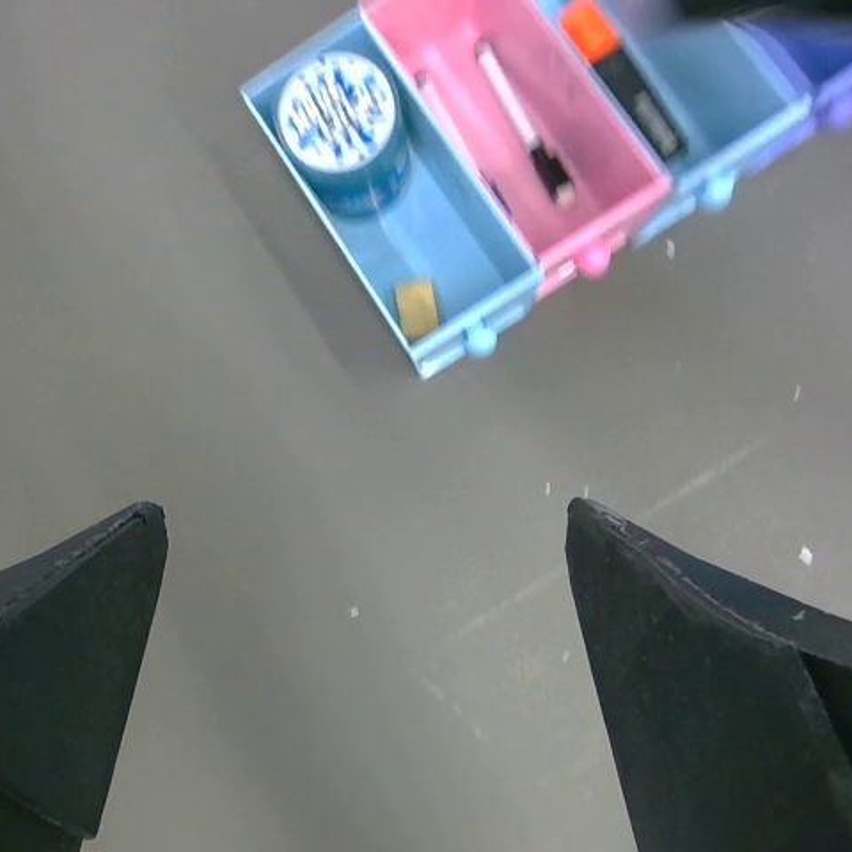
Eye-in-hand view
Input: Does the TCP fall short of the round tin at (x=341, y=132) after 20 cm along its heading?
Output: Yes.
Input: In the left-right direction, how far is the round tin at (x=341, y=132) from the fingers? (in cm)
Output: Roughly 1.1 cm left for the round tin at (x=341, y=132).
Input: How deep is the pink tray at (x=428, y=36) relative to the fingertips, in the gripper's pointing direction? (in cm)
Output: Approx. 35.8 cm.
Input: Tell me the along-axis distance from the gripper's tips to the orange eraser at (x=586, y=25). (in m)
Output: 0.354 m from the fingertips.
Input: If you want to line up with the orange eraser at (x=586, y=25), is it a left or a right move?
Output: The orange eraser at (x=586, y=25)? right.
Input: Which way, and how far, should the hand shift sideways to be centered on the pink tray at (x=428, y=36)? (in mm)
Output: Around 38 mm right.
